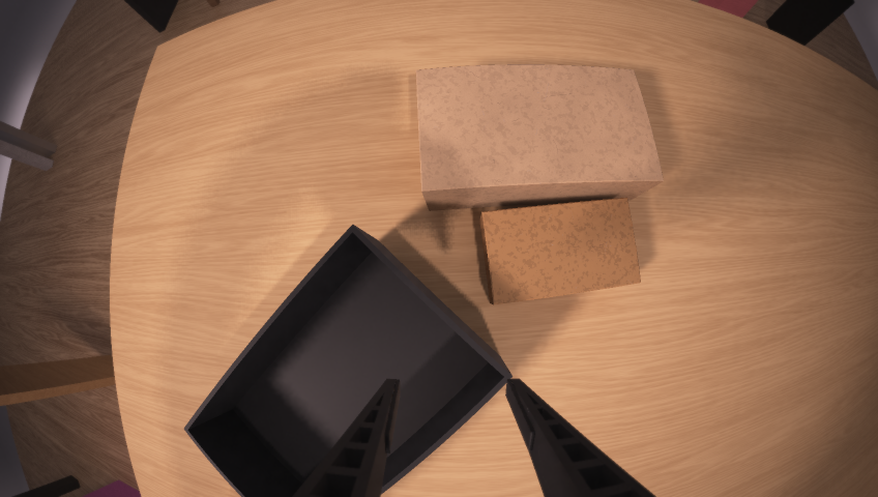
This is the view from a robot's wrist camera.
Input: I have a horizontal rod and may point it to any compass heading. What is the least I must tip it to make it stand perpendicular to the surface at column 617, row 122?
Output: roughly 90°
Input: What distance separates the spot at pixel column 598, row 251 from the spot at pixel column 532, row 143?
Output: roughly 8.7 centimeters
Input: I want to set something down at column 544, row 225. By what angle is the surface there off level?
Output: roughly 0°
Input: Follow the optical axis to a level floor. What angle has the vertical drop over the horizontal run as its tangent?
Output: roughly 82°
